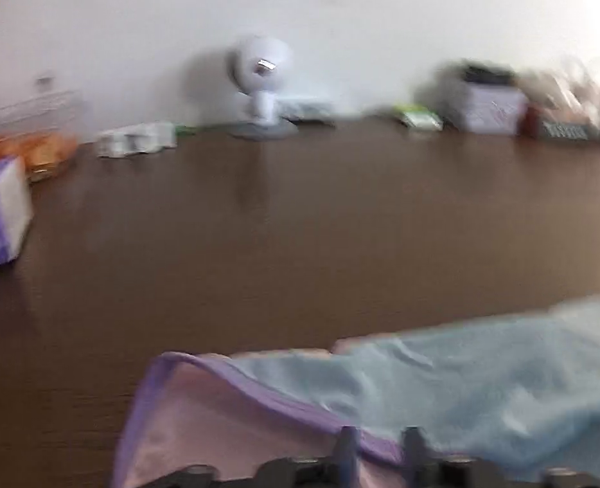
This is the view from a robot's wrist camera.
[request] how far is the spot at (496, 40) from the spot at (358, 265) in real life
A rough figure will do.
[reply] 54 centimetres
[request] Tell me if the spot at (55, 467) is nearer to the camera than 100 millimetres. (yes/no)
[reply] No
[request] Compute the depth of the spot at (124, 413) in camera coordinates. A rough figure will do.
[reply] 21 centimetres
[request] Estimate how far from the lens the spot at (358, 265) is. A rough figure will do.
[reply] 32 centimetres
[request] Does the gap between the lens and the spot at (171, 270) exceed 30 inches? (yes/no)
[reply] No
